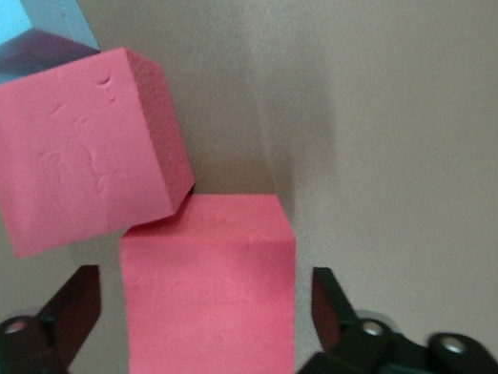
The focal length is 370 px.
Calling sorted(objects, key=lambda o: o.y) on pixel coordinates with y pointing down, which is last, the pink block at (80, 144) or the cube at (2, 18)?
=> the pink block
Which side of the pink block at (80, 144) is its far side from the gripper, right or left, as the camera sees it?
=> left
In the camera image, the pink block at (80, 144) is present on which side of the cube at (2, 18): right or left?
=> right
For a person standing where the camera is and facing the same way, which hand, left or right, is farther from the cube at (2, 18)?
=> right
